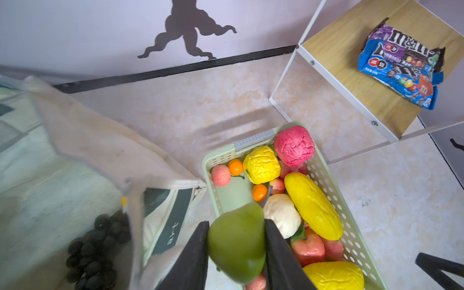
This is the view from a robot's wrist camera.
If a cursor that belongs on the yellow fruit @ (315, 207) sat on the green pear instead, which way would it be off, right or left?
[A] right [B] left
[B] left
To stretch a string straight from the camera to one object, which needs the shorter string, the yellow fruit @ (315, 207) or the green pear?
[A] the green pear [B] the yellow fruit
[A] the green pear
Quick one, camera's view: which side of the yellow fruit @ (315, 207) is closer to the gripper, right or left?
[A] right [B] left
[B] left
